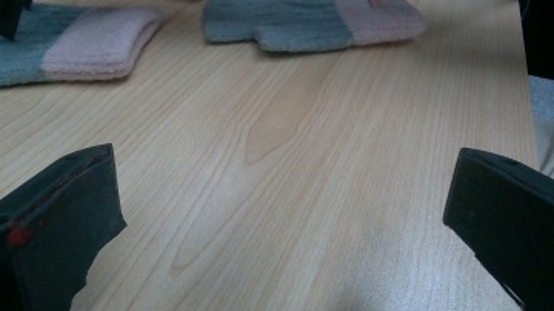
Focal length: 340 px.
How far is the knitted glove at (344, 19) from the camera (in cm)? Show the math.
Physical span ≈ 16.0 cm
Edge pixels: (203, 19), (422, 19)
Span in pixels = 422 − 203 = 219 px
Distance = focal length × physical span ÷ span in pixels = 340 × 16.0 ÷ 219 = 24.8 cm
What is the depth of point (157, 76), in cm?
21.3
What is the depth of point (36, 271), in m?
0.061
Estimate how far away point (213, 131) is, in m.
0.178
